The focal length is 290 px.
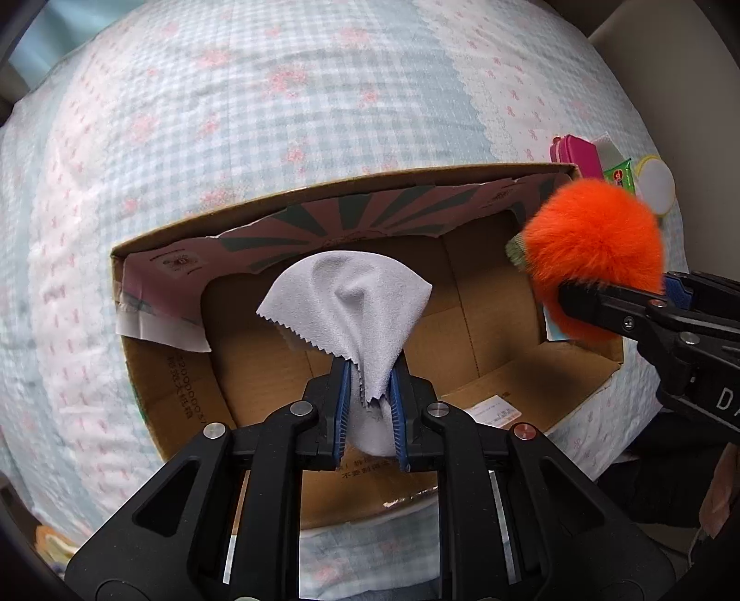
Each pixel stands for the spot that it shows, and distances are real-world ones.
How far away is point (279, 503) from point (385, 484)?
12.0cm

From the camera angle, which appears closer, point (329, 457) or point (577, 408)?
point (329, 457)

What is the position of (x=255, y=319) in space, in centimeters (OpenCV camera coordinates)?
(-8.8, 2.8, 20.5)

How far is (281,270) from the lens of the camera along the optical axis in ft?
0.69

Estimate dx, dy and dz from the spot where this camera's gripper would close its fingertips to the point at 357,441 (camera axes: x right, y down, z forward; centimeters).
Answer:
(-0.5, 3.6, -1.8)

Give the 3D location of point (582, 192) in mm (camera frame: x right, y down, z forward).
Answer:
(94, -40, 96)

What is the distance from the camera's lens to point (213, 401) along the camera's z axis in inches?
6.77

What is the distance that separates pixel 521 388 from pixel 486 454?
5.95 inches

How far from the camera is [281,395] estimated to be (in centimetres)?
20.4

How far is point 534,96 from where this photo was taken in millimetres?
282

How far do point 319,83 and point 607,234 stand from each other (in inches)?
11.10

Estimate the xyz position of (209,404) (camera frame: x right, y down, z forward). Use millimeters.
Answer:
(-114, 86, 165)

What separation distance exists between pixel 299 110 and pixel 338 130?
4.5 centimetres

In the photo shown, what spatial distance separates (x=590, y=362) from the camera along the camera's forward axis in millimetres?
176

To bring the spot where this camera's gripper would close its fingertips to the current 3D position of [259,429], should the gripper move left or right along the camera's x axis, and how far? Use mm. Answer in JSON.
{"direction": "left", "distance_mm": 34}

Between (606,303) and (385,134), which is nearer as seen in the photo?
(606,303)

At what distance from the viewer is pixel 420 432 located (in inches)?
2.85

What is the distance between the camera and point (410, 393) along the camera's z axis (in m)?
0.09

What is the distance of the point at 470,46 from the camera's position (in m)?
0.27

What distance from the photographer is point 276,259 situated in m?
0.20

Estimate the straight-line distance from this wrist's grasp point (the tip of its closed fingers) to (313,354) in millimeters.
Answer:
94

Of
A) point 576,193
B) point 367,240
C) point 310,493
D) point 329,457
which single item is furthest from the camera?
point 367,240

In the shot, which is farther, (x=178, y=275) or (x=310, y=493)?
(x=178, y=275)

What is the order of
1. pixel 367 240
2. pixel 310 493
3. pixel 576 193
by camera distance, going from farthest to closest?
pixel 367 240
pixel 310 493
pixel 576 193

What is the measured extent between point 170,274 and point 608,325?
23.5 cm

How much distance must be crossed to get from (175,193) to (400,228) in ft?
0.67

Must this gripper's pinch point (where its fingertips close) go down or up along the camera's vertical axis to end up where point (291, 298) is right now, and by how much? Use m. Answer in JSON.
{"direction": "up", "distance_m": 0.028}
